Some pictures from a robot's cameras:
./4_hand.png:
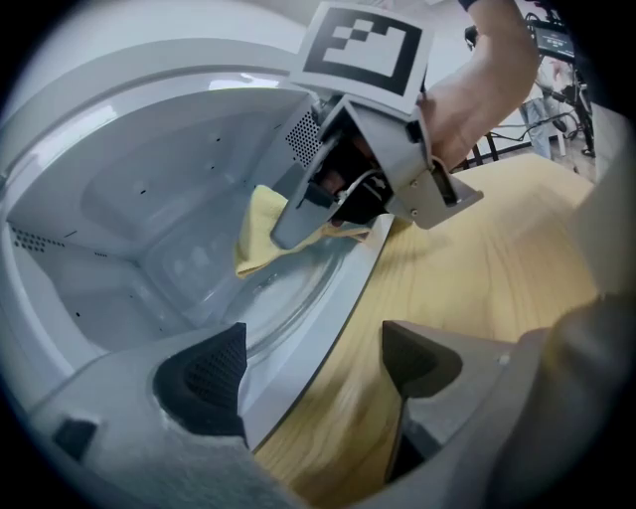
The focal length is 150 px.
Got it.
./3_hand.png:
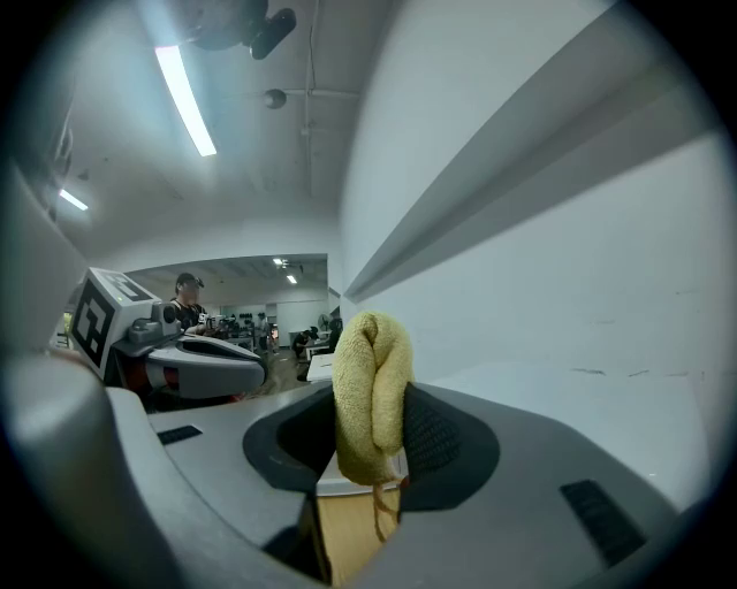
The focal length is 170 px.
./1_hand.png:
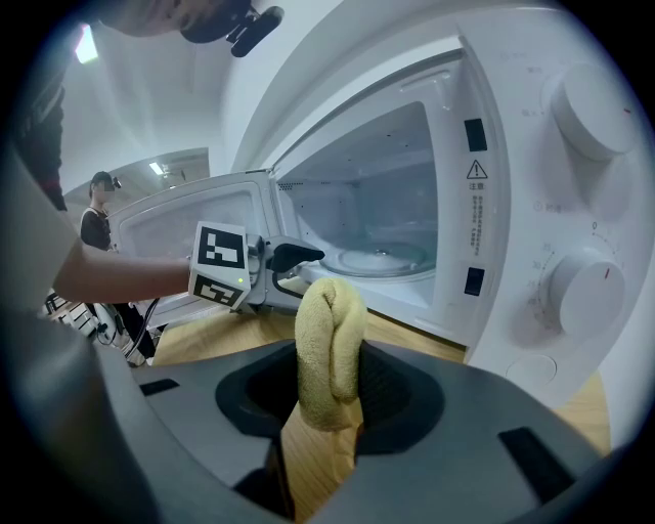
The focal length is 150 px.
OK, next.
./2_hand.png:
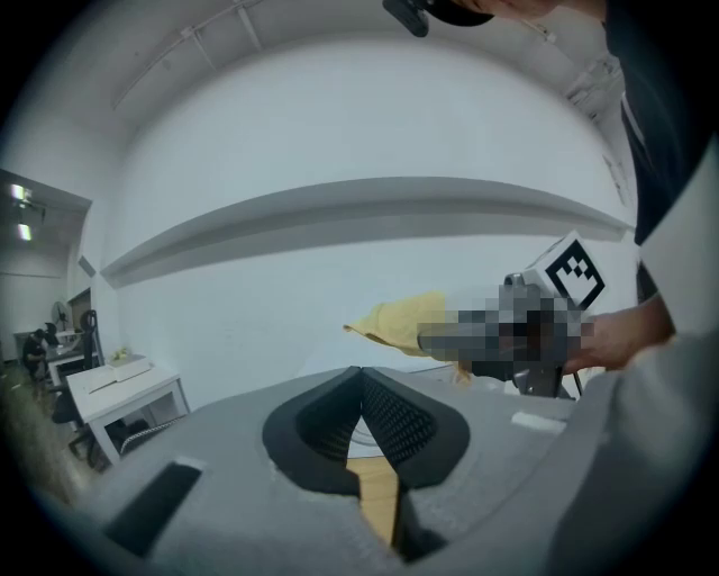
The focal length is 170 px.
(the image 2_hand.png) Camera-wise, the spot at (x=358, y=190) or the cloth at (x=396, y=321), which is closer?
the cloth at (x=396, y=321)

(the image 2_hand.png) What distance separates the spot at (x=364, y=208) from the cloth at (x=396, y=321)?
56.1 cm

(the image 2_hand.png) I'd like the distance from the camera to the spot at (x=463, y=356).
13.8 cm

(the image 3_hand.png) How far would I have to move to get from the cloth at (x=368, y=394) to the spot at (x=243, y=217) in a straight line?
314.1 cm

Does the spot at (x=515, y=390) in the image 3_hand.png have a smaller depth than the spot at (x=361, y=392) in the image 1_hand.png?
no

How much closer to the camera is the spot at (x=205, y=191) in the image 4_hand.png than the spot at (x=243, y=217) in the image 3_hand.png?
196.8 cm

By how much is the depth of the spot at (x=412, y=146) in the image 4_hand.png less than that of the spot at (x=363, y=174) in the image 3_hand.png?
102.8 cm

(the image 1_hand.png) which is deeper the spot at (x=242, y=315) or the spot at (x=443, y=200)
the spot at (x=242, y=315)

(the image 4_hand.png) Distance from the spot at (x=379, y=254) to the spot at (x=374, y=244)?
3.0 cm

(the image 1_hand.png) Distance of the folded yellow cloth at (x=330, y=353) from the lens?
8.3 cm

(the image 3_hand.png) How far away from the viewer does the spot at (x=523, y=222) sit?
33.2 cm

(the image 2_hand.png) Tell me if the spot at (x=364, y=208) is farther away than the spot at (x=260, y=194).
yes

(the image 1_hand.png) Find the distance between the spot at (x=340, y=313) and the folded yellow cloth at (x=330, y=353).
2.6 cm

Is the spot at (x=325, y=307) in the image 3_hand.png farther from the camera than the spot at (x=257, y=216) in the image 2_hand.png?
yes

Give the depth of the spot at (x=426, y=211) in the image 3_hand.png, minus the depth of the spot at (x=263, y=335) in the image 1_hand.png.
35.8 cm

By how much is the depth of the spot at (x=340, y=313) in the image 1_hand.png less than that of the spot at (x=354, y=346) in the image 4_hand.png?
2.6 cm

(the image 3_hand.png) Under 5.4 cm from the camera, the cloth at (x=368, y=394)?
no

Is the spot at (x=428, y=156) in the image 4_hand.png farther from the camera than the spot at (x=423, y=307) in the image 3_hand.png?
no

